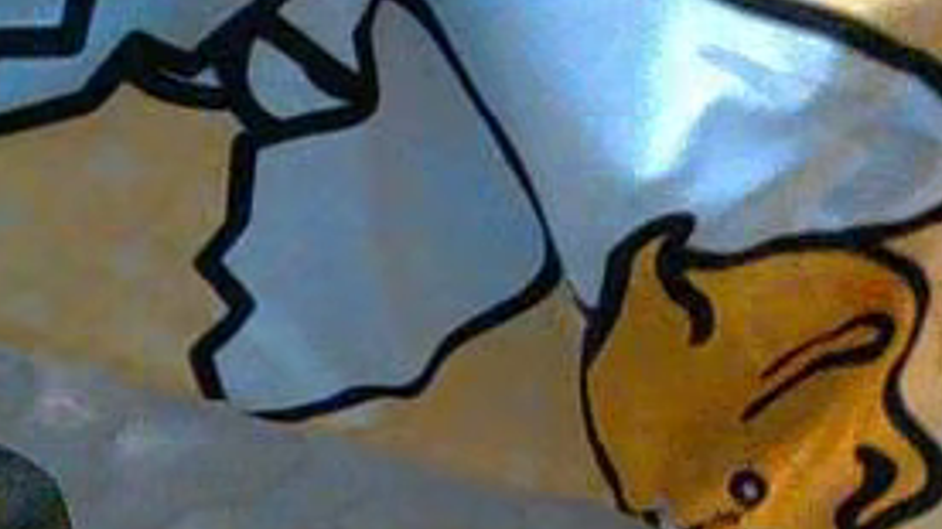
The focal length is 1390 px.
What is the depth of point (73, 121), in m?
0.309
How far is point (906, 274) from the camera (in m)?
0.320
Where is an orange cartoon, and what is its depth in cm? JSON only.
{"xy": [759, 411], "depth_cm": 35.8}
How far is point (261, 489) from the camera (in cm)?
46.9
